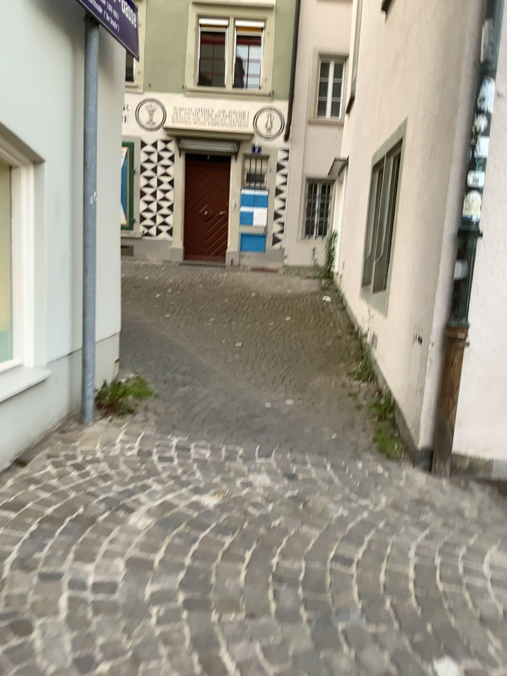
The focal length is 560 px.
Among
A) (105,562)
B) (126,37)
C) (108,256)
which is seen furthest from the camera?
(108,256)

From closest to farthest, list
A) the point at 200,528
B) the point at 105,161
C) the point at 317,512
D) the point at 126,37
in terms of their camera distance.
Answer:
the point at 200,528 → the point at 317,512 → the point at 126,37 → the point at 105,161

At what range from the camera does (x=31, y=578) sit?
207 centimetres

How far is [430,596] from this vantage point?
224 centimetres

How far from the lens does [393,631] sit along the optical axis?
2.02 meters

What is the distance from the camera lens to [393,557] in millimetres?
2484

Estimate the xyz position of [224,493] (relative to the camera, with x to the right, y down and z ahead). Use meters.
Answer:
(-0.15, 0.81, 2.88)

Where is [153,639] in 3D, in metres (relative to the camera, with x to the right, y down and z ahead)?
(-0.33, 0.99, 1.85)

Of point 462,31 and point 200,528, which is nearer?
point 200,528

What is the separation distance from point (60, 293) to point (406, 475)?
2.32 metres

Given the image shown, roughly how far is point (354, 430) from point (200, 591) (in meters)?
2.14

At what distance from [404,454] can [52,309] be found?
93.1 inches

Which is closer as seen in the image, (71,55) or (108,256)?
(71,55)

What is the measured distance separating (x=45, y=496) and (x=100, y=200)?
205 centimetres

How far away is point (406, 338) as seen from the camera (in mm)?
3922

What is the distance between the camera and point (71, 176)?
326cm

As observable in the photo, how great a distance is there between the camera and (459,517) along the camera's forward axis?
2938 millimetres

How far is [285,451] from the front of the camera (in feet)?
11.6

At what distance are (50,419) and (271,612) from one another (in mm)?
1825

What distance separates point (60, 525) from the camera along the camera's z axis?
241 centimetres

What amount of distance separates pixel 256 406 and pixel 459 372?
1596mm

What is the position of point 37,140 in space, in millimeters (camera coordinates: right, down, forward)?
(-1126, -1014, 2916)

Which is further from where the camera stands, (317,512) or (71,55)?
(71,55)
